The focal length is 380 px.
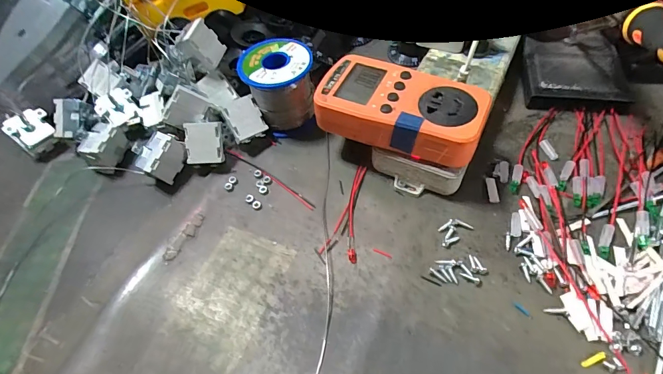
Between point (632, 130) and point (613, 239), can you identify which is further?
point (632, 130)

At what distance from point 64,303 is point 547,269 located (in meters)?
0.348

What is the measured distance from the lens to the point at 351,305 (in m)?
0.263

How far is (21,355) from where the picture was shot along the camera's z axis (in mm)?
255

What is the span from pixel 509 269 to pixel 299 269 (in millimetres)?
153

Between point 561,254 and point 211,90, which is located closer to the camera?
point 561,254

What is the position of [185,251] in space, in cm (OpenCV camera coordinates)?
(-11.4, 5.1, 29.5)

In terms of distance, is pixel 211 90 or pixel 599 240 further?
pixel 211 90

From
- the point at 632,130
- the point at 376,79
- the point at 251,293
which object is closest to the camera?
the point at 251,293

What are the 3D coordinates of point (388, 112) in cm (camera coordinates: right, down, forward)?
(4.2, -5.4, 27.5)

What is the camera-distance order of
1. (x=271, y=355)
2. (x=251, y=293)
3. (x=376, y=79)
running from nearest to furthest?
(x=271, y=355) < (x=251, y=293) < (x=376, y=79)

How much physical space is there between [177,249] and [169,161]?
79 mm

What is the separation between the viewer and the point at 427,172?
0.293 m

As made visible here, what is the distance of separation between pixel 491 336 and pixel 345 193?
0.148 metres

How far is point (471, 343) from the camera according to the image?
0.244m

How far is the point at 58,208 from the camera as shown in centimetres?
31.7

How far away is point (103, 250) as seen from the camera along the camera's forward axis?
29.6cm

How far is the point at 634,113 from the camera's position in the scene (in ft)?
1.138

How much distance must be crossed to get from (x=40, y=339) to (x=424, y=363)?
26.1 centimetres

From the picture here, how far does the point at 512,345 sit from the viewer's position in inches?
9.53

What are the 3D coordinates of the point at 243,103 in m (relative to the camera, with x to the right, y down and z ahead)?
(-0.079, -0.075, 0.336)

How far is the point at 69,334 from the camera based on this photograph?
262 millimetres

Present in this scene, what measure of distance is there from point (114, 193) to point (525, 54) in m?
0.416
